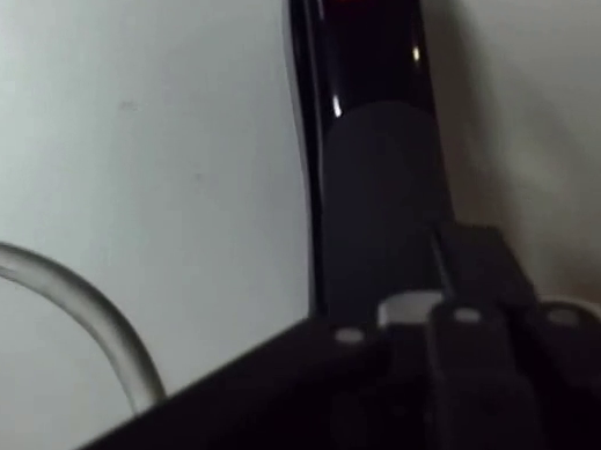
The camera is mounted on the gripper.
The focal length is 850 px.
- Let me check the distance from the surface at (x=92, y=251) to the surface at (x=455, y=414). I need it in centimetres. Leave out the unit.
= 18
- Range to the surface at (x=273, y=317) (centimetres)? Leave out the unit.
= 26
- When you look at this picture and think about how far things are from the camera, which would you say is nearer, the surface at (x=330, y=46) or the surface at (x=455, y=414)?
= surface at (x=455, y=414)
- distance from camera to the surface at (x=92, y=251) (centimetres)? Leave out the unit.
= 26
